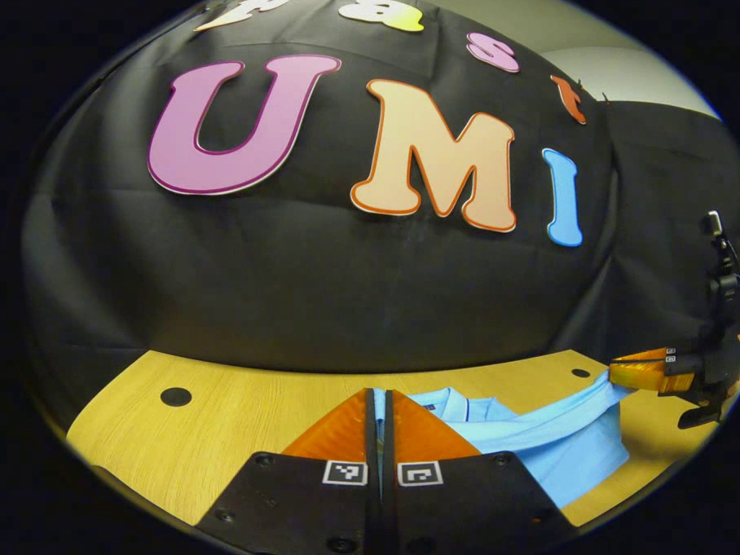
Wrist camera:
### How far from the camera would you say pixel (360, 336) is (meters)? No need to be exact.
The camera is 0.43 m from pixel (360, 336).

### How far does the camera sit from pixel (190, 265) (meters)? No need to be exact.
Looks like 0.34 m.

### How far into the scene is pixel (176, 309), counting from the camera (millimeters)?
Around 345 mm.

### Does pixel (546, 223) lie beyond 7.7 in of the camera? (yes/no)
yes

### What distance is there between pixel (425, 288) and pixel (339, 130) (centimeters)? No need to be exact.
Just about 33 cm.

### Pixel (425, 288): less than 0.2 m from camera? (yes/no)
no

